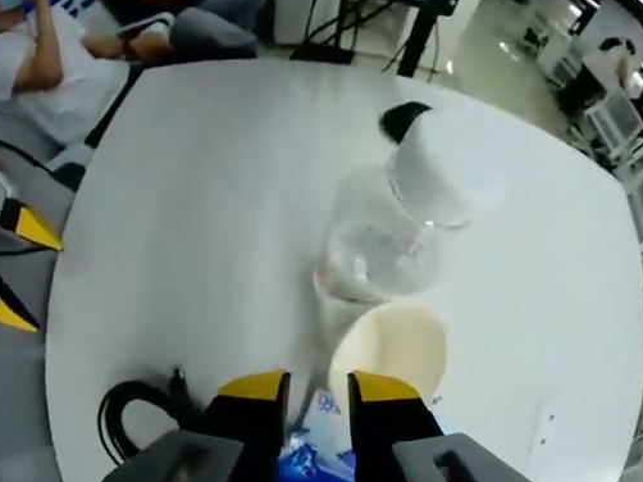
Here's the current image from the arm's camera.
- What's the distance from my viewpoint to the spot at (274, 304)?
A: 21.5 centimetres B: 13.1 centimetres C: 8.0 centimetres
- A
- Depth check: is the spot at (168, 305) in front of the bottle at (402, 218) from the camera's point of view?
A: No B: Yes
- A
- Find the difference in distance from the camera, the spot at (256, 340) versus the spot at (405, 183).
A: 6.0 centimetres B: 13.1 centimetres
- B
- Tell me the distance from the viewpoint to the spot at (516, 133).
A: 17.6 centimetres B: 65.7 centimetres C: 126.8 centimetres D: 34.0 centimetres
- D
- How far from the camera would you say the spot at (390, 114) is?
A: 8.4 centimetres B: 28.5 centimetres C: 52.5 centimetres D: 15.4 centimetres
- B
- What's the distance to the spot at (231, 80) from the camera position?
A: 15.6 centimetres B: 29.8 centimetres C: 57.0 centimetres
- B
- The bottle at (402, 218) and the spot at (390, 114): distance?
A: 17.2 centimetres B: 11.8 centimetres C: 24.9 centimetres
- C
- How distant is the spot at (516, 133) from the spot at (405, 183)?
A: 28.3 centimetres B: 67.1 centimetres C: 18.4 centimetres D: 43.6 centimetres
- D
